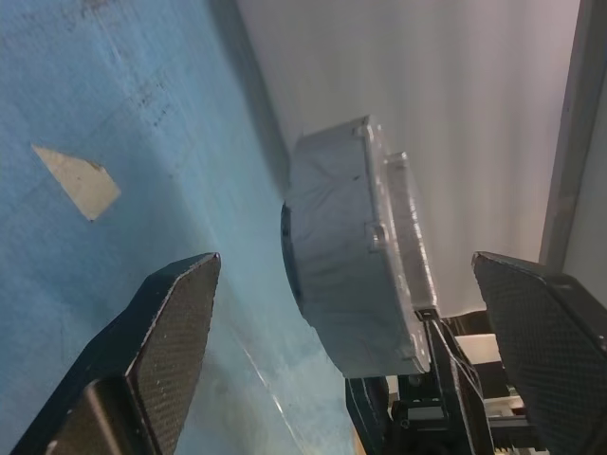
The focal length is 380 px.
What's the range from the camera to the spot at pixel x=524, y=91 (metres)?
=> Roughly 0.472 metres.
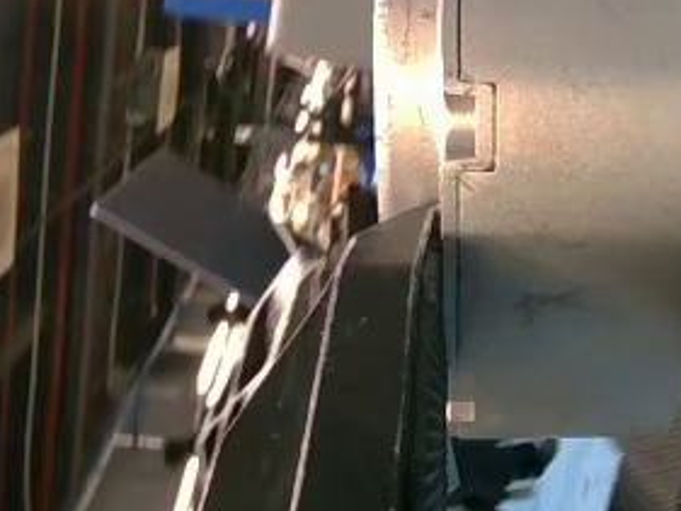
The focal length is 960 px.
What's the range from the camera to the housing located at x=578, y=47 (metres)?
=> Roughly 0.084 metres.
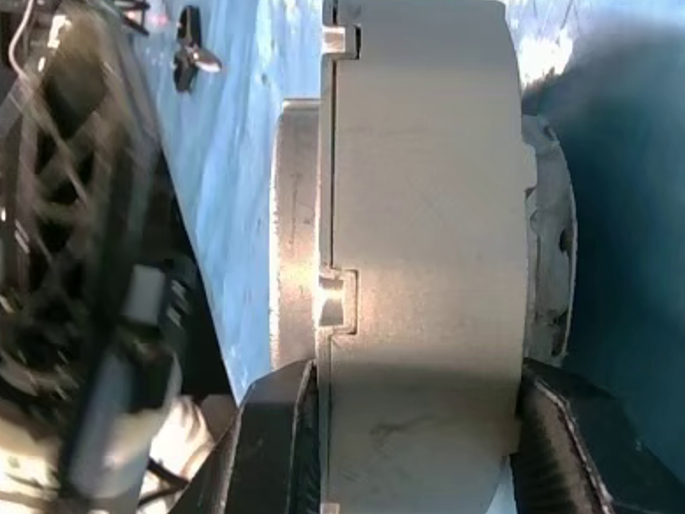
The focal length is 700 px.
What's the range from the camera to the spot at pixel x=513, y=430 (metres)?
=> Roughly 0.087 metres.
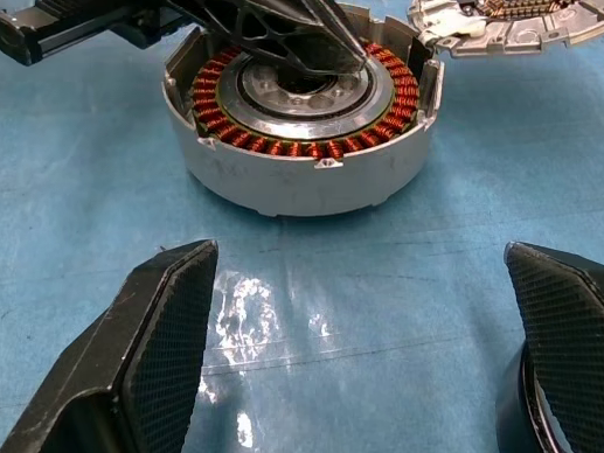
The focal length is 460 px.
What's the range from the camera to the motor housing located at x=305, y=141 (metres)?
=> Roughly 0.135 metres.
